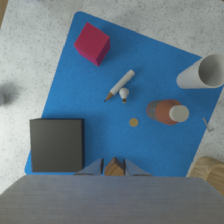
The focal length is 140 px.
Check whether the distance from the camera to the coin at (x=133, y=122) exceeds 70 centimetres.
no
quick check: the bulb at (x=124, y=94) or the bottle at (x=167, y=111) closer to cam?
the bottle
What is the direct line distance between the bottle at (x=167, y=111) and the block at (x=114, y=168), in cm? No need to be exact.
around 20 centimetres
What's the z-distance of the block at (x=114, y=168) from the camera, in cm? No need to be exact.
around 35 centimetres
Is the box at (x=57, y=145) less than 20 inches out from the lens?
yes
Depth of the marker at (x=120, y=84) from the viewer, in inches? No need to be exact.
around 14 inches
